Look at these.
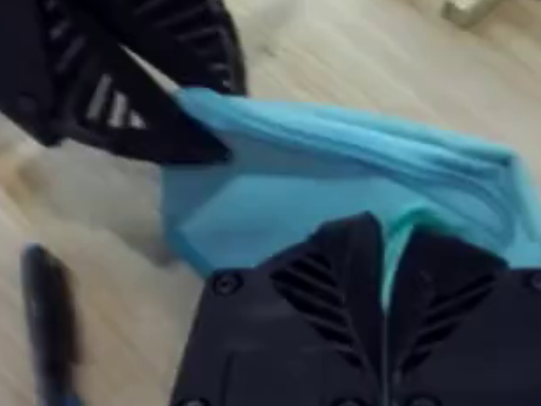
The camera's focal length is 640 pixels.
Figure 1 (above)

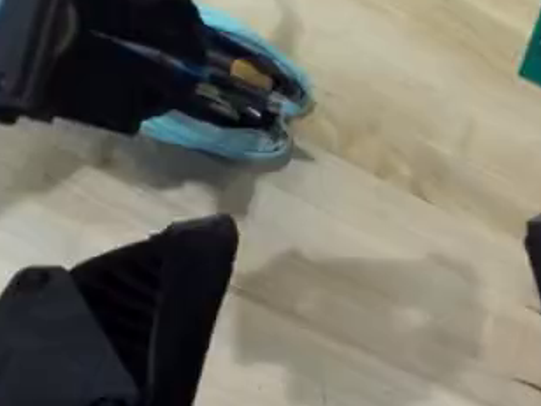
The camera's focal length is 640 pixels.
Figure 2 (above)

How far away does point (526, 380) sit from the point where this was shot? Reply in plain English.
Point (526, 380) lies at roughly 523 millimeters from the camera.
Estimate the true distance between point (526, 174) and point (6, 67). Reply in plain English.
Between point (526, 174) and point (6, 67), the distance is 480 millimeters.
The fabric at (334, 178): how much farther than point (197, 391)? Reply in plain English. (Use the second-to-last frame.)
The additional distance from the camera to the fabric at (334, 178), beyond point (197, 391), is 100 millimeters.
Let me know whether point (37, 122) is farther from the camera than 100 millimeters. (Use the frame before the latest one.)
Yes
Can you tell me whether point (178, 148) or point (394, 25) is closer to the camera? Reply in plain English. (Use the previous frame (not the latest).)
Of point (178, 148) and point (394, 25), the camera is closer to point (178, 148).
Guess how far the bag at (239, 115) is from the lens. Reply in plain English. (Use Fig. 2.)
Relative to the camera, the bag at (239, 115) sits at a depth of 503 millimeters.
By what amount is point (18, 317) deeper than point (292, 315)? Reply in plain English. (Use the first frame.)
Relative to point (292, 315), point (18, 317) is further back by 157 millimeters.
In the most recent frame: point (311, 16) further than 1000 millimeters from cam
No
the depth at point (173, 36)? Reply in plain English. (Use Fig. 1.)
Point (173, 36) has a depth from the camera of 223 millimeters.
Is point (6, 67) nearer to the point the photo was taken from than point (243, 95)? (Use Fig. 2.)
Yes
